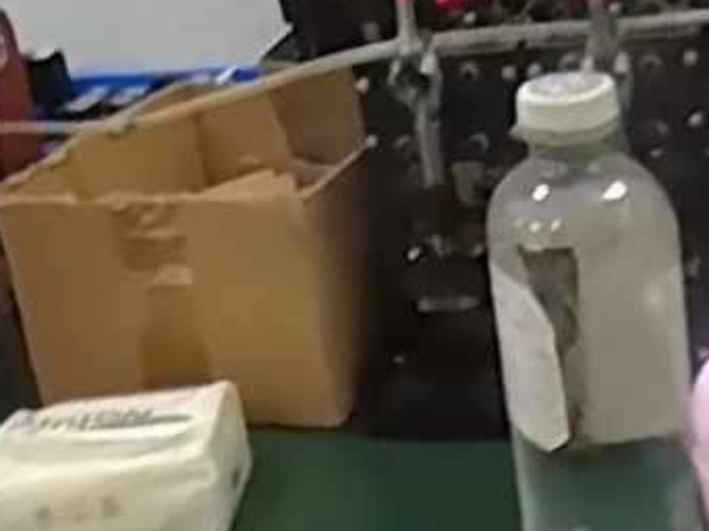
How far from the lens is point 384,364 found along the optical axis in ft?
2.621

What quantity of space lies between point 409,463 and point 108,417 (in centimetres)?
16.6

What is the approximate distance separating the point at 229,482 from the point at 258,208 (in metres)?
0.163

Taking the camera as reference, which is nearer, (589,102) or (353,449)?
(589,102)

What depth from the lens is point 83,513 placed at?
69.3 cm

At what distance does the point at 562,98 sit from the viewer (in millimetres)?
544

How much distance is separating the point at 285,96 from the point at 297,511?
38.2 centimetres

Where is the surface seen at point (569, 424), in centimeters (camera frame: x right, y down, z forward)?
(9.0, 6.6, 56.0)

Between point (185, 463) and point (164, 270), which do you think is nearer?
point (185, 463)

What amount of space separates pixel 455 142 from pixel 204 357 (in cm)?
20.3

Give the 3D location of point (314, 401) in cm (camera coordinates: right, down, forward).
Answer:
(-2.4, 8.1, 80.7)

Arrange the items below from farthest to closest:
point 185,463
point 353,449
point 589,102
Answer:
point 353,449 > point 185,463 > point 589,102

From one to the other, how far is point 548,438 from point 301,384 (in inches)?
10.43

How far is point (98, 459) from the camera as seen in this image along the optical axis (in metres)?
0.702

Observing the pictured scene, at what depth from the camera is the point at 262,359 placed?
802mm

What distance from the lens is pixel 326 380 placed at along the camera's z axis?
0.803m

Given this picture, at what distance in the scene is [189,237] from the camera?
781mm

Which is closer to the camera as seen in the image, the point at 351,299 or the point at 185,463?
the point at 185,463

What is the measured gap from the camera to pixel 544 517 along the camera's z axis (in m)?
0.636

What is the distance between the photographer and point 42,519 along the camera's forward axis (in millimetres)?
698

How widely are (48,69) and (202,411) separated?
67.3 centimetres

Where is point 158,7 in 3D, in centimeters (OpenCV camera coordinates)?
(-21.5, -28.2, 142.8)

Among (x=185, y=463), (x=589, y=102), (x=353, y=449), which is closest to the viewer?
(x=589, y=102)
